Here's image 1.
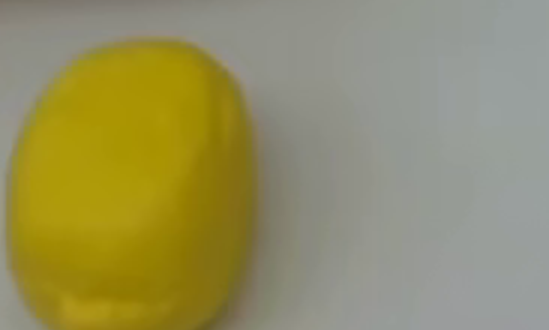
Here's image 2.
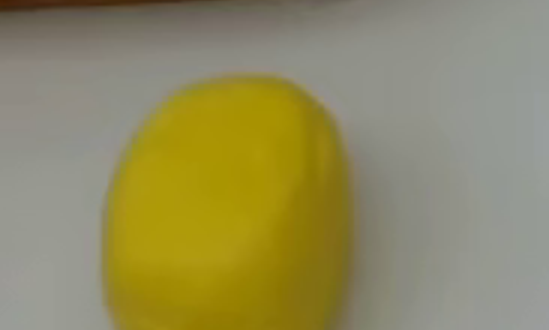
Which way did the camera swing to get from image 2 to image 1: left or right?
Right
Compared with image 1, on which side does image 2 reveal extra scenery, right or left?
Left
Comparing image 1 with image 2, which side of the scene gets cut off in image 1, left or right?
Left
